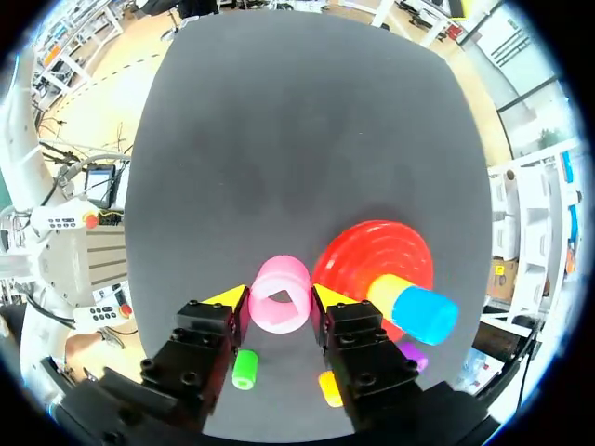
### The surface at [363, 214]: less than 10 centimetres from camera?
no

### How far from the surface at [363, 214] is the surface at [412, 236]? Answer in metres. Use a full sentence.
The actual distance between the surface at [412, 236] and the surface at [363, 214] is close to 0.068 metres.

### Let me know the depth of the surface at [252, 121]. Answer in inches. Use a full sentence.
The camera is separated from the surface at [252, 121] by 8.6 inches.

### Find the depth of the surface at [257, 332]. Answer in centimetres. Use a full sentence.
Measured from the camera, the surface at [257, 332] is 20.6 centimetres away.

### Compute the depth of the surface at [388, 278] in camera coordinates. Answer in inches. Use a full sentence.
Seen from the camera, the surface at [388, 278] lies at a depth of 7.3 inches.

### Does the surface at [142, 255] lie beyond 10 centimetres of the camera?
yes

